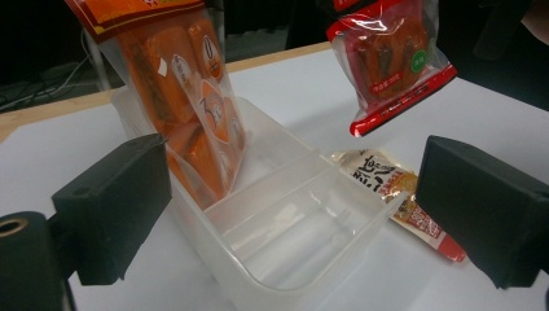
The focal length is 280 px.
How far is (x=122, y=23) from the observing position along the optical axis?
144 millimetres

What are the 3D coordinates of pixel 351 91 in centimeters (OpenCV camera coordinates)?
(13.6, -11.4, 49.6)

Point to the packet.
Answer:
(395, 188)

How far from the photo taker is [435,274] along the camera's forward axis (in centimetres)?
24.5

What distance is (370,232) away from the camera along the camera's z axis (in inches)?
7.56

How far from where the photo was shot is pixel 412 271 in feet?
0.805

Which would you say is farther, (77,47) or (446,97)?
(77,47)

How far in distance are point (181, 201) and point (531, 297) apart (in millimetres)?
298

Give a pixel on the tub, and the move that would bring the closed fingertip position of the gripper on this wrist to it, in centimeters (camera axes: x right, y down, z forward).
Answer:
(291, 239), offset (0.6, 7.5, 14.7)

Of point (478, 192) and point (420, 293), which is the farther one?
point (420, 293)

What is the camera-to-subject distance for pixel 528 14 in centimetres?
24.7

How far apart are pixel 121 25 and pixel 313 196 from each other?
191 millimetres

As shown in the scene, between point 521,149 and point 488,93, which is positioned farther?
point 488,93

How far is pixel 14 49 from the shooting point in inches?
62.46

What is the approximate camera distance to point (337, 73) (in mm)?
548

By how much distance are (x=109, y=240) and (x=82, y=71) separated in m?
2.190

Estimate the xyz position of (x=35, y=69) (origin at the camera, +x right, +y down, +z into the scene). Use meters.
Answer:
(-1.458, -0.527, 1.702)

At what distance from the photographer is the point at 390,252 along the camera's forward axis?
25.8 cm

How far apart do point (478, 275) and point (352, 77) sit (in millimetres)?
211
